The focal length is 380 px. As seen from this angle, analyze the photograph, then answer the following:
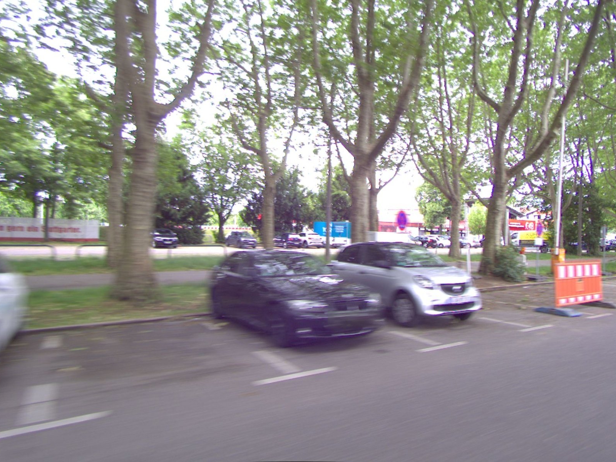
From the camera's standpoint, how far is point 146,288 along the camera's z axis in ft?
29.1

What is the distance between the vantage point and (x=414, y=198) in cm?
5957

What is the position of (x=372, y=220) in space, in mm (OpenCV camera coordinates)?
(3703, -609, 22172)

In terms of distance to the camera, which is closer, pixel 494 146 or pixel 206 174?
pixel 494 146

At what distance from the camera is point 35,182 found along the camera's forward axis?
29.6 m

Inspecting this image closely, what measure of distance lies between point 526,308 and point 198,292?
26.4ft

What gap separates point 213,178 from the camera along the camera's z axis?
38313 millimetres

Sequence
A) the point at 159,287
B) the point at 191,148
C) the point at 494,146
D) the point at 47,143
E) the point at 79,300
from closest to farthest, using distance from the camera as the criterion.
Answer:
the point at 79,300
the point at 159,287
the point at 494,146
the point at 47,143
the point at 191,148

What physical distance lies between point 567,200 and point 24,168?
4626 cm

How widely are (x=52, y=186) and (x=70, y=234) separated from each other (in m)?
6.11

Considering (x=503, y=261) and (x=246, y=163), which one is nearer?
(x=503, y=261)

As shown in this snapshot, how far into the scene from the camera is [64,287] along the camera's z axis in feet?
32.0

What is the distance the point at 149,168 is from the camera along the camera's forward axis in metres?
8.92

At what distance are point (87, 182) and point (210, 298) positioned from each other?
30.8 metres

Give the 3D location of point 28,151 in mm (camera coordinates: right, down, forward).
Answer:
(-20498, -5594, 27318)

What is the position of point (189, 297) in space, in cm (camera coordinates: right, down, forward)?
(-299, 161, 948)

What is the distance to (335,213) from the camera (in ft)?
149

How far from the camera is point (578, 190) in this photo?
35794mm

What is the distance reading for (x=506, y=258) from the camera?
15997 millimetres

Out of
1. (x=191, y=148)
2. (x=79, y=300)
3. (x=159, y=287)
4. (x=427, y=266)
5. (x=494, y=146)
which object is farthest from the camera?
(x=191, y=148)

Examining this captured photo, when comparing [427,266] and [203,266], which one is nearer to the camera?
[427,266]

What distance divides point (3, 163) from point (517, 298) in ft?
113

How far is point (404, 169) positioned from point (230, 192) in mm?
16638
